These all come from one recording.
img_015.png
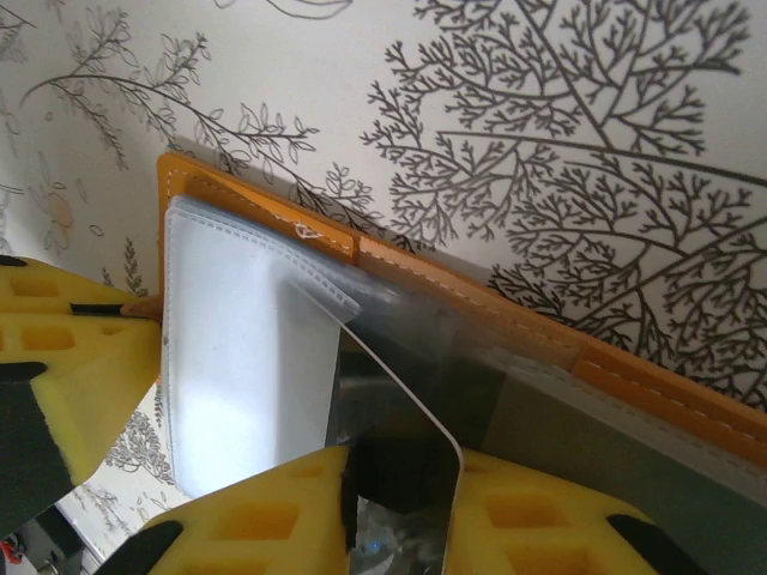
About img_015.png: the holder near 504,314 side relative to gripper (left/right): right
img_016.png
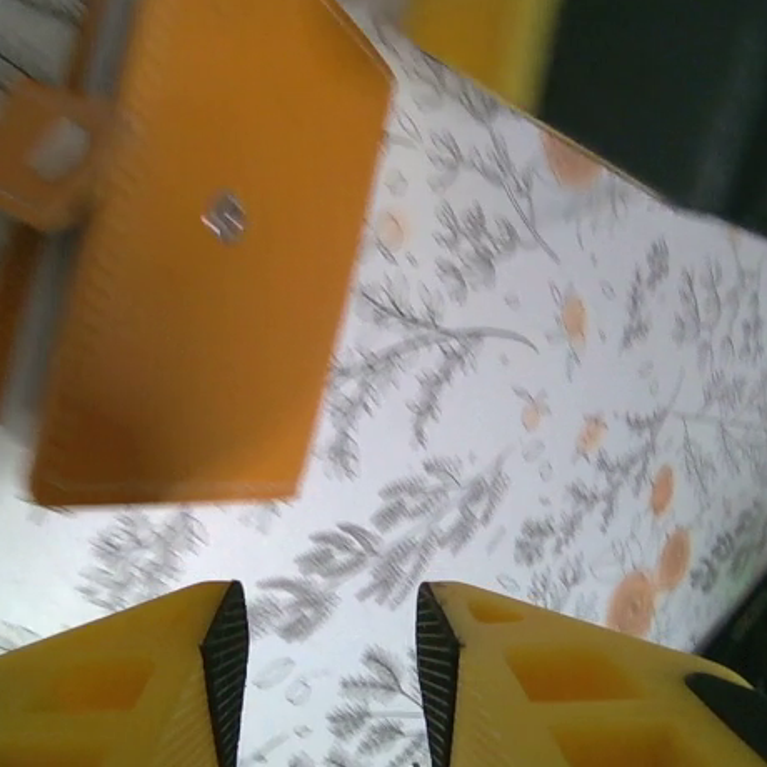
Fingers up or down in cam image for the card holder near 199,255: up
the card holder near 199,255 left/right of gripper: left
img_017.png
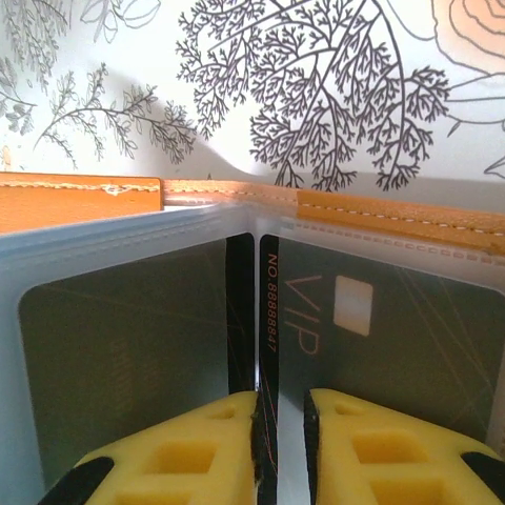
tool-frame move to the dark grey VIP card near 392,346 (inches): 1 to the right; 1 up; 0 back
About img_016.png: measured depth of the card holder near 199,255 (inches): 4
